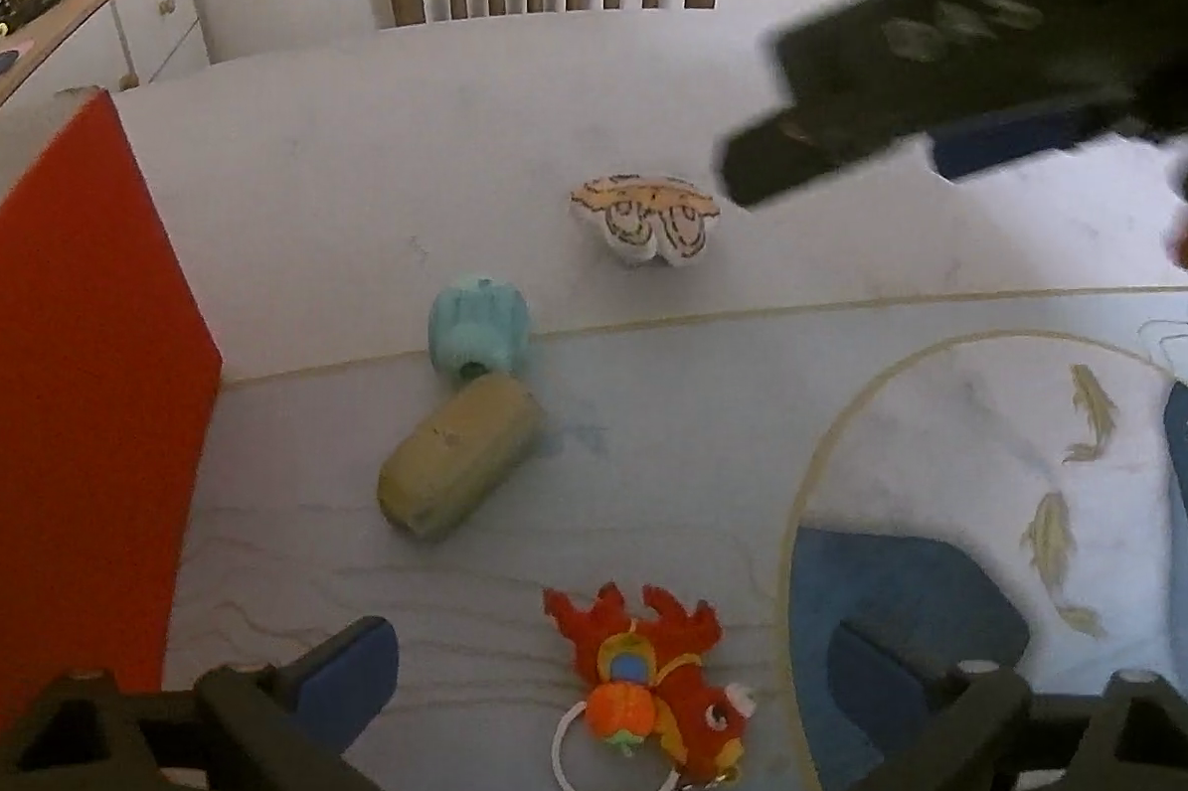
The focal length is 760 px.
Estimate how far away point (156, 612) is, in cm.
16.0
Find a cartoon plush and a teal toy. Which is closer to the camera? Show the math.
Cartoon plush: at (641, 671), depth ≈ 15.5 cm
Teal toy: at (481, 316), depth ≈ 21.2 cm
Compare the depths: 15.5 < 21.2
Answer: cartoon plush
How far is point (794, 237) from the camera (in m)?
0.261
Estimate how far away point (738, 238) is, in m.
0.260
